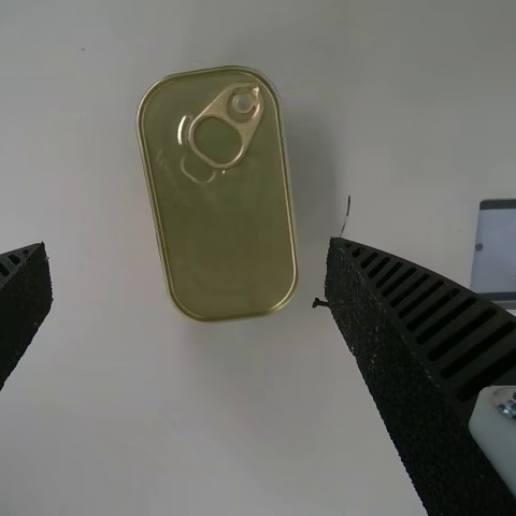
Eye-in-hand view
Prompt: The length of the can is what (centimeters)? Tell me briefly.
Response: The longest visible dimension of the can is 10.4 centimetres.

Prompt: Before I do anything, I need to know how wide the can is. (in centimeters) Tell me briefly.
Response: Measured across, the can comes to 5.8 centimetres.

